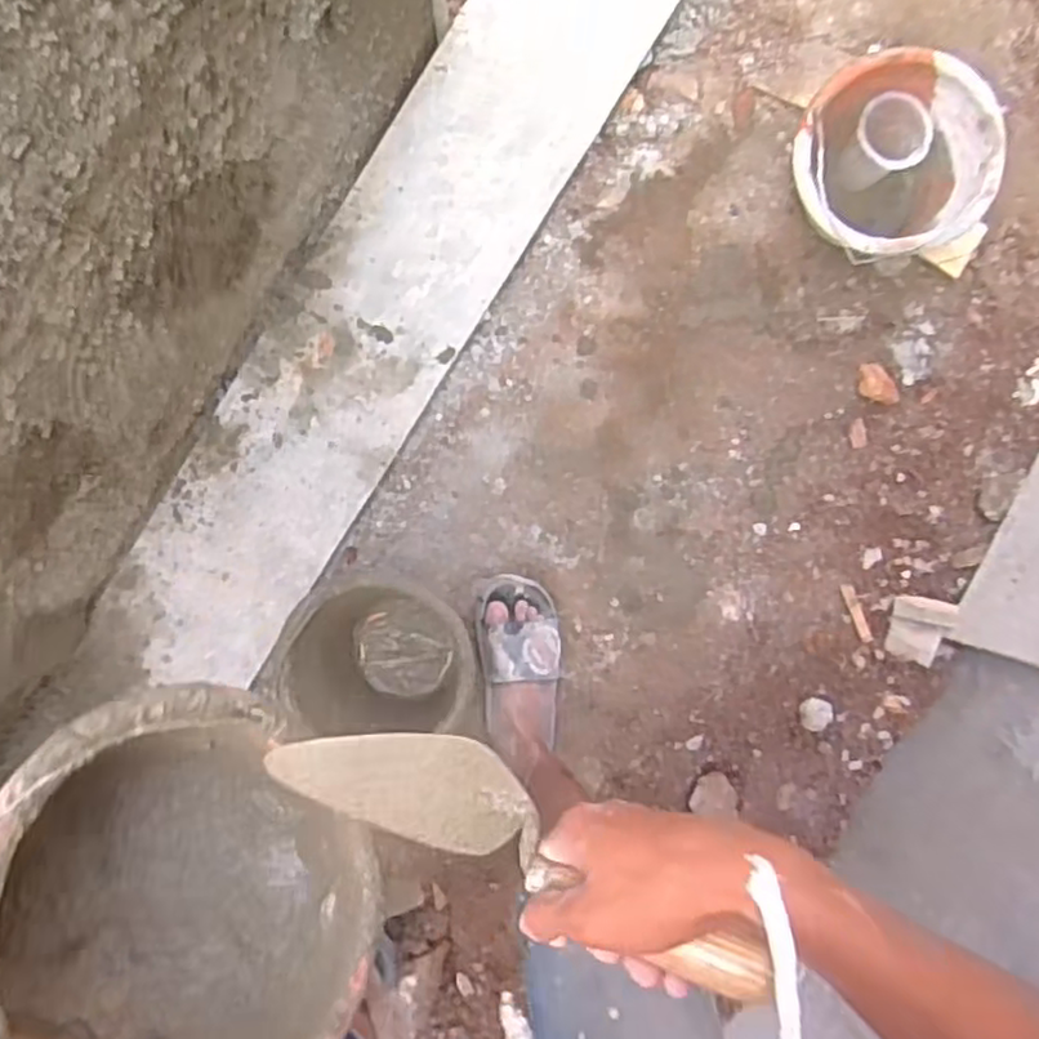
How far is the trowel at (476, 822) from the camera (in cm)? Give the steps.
Edges: (268, 747), (772, 988)
Real span ≈ 31.4 cm
Span in pixels = √((772 − 268)² + (988 − 747)²) = 559 px
Focal length ≈ 860 px
Depth = focal length × real span / span in pixels = 860 × 31.4 / 559 = 48.3 cm
